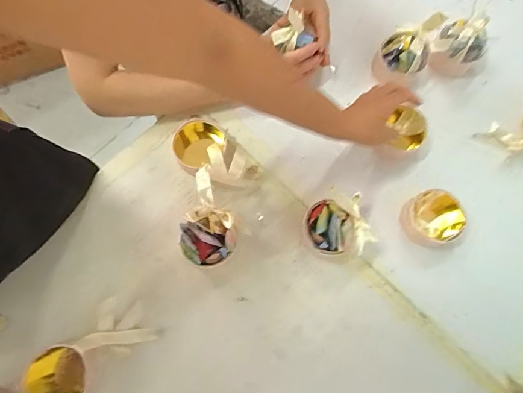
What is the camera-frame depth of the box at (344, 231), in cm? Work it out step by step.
Edges: (323, 198), (346, 261)
Actual size across the view ≈ 9.9 cm
Apparent size = √((346 - 323)² + (261 - 198)²) = 67 px
Focal length ≈ 370 px
Distance = focal length · actual size / apparent size = 370 · 9.9 / 67 = 54.7 cm
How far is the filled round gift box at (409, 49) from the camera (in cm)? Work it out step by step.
Edges: (438, 11), (404, 86)
Actual size across the view ≈ 13.5 cm
Apparent size = √((438 - 404)² + (86 - 11)²) = 82 px
Distance = focal length · actual size / apparent size = 370 · 13.5 / 82 = 60.9 cm
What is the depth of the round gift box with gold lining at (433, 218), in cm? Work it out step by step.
Edges: (399, 218), (466, 218)
Actual size across the view ≈ 10.4 cm
Apparent size = 466 - 399 = 67 px
Distance = focal length · actual size / apparent size = 370 · 10.4 / 67 = 57.4 cm
